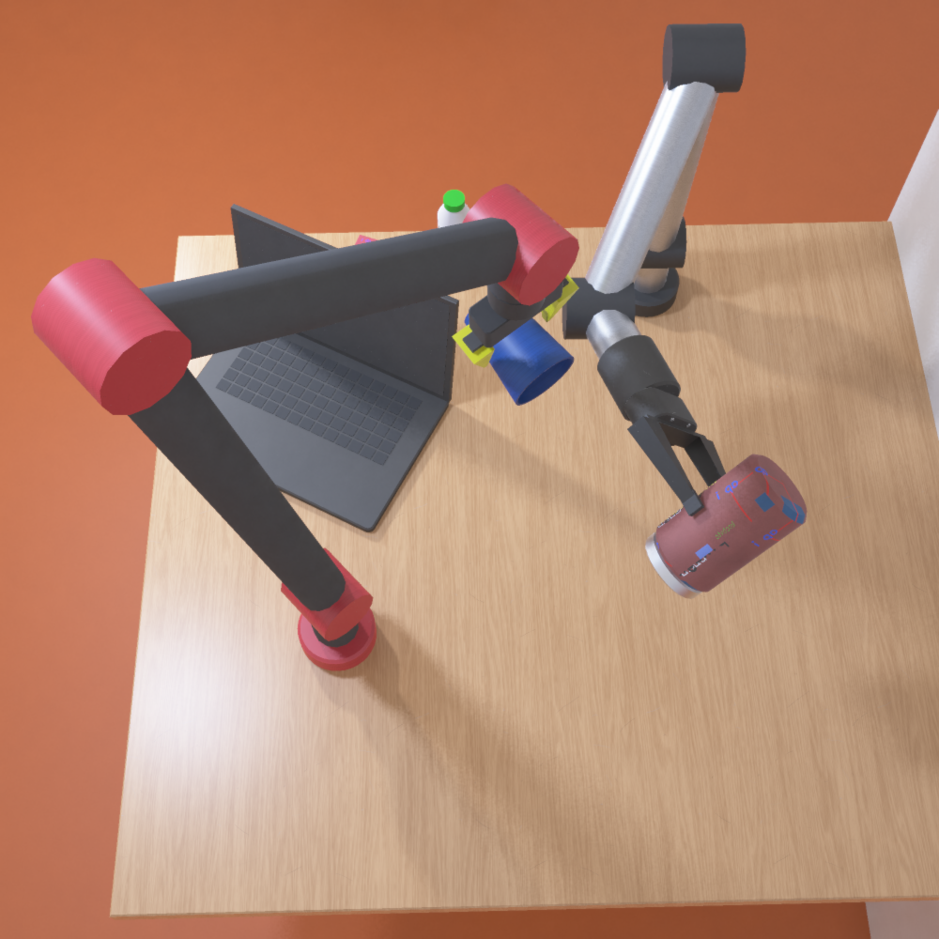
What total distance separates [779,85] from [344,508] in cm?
176.2

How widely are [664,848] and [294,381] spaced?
780 mm

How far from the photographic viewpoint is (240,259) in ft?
5.63

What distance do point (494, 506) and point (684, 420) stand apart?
391 millimetres

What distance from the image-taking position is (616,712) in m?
1.55

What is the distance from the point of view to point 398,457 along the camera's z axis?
1.70 m

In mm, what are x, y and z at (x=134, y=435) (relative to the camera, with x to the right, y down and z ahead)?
(-655, -67, 2488)

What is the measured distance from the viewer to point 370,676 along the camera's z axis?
1.57m

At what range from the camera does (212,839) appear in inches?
58.48

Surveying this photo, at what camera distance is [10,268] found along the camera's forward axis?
267.1cm

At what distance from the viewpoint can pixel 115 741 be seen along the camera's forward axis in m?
2.21

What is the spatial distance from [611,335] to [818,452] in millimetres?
461

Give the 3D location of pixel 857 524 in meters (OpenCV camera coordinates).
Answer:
(0.508, 0.072, 1.664)

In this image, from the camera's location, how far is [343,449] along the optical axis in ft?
5.59

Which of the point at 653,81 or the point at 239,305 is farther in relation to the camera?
the point at 653,81

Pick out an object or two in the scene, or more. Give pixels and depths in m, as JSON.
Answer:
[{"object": "laptop", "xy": [335, 391], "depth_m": 1.746}]

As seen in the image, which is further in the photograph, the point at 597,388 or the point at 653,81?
the point at 653,81

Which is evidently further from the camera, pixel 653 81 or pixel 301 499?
pixel 653 81
